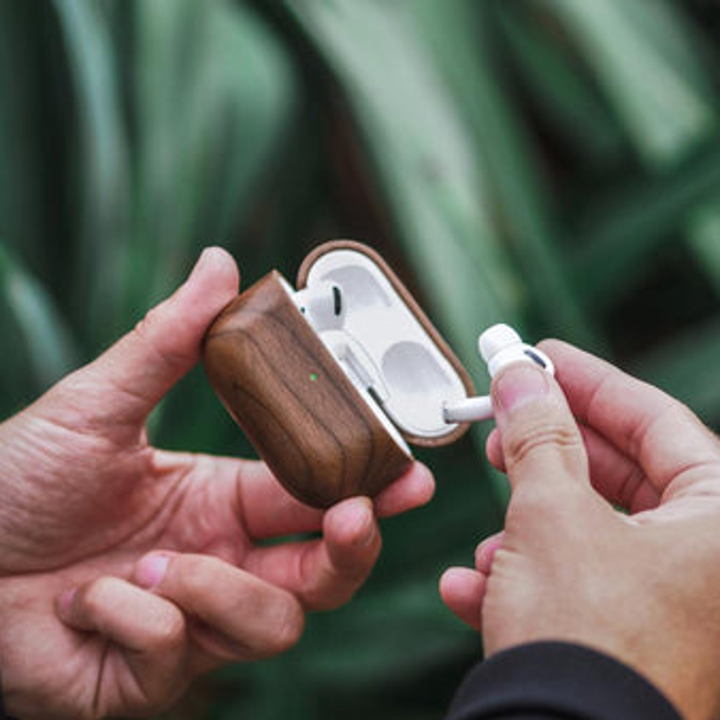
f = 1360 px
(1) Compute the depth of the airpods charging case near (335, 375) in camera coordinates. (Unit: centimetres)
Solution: 35 cm.
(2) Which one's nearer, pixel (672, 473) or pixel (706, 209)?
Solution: Pixel (672, 473).
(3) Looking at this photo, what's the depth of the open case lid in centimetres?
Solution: 36 cm.
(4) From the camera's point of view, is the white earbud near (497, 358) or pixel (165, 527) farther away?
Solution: Pixel (165, 527).
